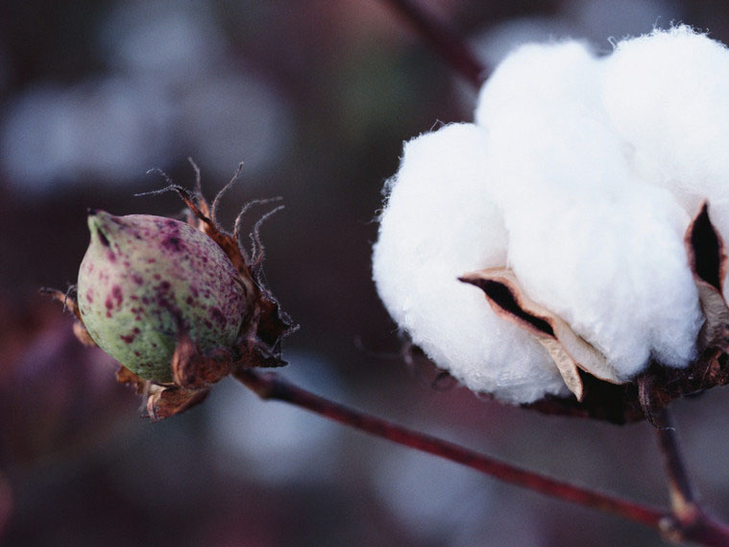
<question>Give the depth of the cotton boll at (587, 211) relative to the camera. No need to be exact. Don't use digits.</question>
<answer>twenty-three centimetres</answer>
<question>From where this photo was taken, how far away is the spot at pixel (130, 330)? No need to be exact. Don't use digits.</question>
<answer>twenty-three centimetres</answer>
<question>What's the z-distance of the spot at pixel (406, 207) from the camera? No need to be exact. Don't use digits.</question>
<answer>twenty-four centimetres</answer>
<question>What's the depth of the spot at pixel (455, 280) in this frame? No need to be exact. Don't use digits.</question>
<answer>twenty-four centimetres</answer>
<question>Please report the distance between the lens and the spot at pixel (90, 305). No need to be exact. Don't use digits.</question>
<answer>twenty-three centimetres</answer>
